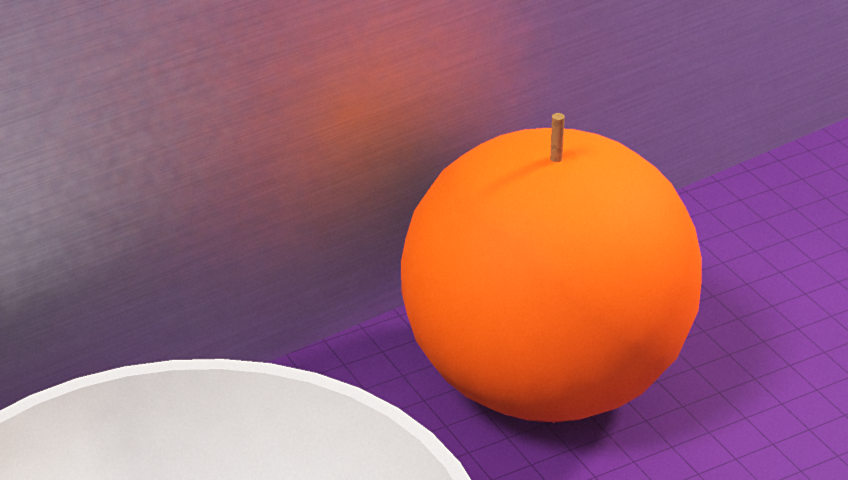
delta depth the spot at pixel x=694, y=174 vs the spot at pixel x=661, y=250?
Approx. 4.0 inches
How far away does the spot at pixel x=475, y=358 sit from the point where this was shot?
Approx. 15.7 inches
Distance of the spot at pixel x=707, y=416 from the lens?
Approx. 16.8 inches
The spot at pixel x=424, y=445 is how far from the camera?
Approx. 14.4 inches
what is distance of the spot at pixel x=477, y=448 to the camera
Approx. 16.5 inches
